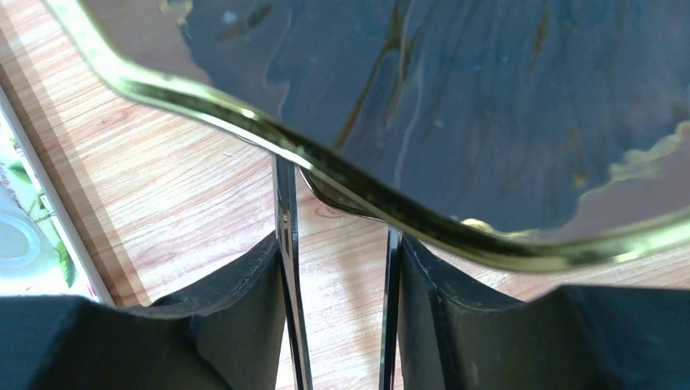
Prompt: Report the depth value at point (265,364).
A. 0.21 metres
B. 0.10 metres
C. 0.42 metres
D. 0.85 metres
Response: B.

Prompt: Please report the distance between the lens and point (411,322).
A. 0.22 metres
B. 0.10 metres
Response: B.

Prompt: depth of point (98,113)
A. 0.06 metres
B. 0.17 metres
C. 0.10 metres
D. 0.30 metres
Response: B.

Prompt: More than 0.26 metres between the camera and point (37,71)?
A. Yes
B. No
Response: B.

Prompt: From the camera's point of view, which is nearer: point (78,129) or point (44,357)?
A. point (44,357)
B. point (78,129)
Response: A.

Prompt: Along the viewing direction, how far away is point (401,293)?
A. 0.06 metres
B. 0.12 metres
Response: B.

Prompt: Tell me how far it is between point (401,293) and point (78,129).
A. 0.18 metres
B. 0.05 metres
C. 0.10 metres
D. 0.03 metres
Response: A.

